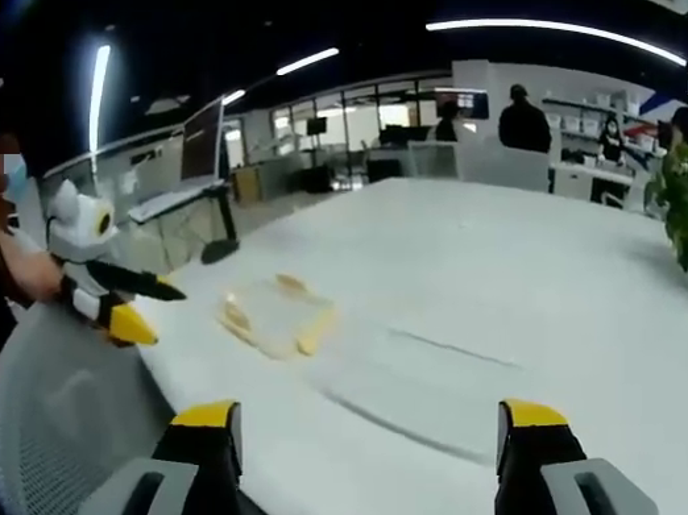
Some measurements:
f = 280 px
- Please tell me the depth of the spot at 235,115 as seen from the camera. Use meters. Reply in plain English.
- Close to 4.86 m.
- At what distance from the camera does the spot at 311,444 appear, in meters? Reply in plain English.
- It's about 0.19 m away.
- How far does the camera sit from the spot at 307,331, in meters? Reply in plain English.
- Around 0.32 m.
- distance camera the spot at 555,67
Use meters. Reply in plain English.
- I'd estimate 2.93 m.
- how far away is the spot at 452,275 from the camera in this shot
Use meters. Reply in plain English.
- The spot at 452,275 sits about 0.40 m away.
- Range to the spot at 385,131, in meters? Reply in plain English.
- I'd estimate 4.58 m.
- Quick one: depth of the spot at 414,129, in meters? Reply in plain English.
- Approximately 4.45 m.
